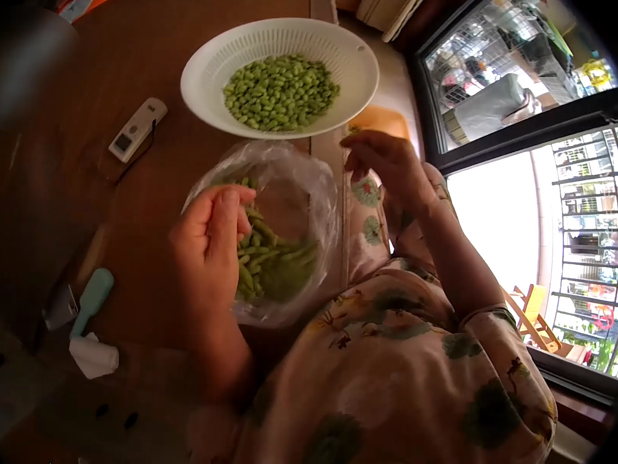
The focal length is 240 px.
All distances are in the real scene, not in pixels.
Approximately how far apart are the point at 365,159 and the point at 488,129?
1.10 meters

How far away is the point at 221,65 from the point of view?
29.8 cm

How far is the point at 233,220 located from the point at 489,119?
128.5 centimetres

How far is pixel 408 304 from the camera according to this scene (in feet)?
1.12

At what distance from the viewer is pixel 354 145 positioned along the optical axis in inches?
11.19

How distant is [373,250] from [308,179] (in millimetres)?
182

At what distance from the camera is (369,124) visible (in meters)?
0.83

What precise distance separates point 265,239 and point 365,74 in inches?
11.79

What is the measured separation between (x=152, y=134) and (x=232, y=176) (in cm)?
17.1

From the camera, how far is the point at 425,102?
3.075 ft

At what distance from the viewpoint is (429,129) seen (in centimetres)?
94.5

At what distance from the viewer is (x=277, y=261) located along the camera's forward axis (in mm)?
345

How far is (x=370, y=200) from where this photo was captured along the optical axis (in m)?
0.43

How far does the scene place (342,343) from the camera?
0.870ft

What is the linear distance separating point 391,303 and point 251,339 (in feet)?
0.72

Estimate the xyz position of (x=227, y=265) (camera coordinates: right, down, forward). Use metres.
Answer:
(-0.066, 0.027, 0.183)

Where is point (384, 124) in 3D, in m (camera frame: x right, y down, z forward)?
(0.281, -0.396, 0.778)

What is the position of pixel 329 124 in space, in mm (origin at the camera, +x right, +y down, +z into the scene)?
(31, -155, 316)
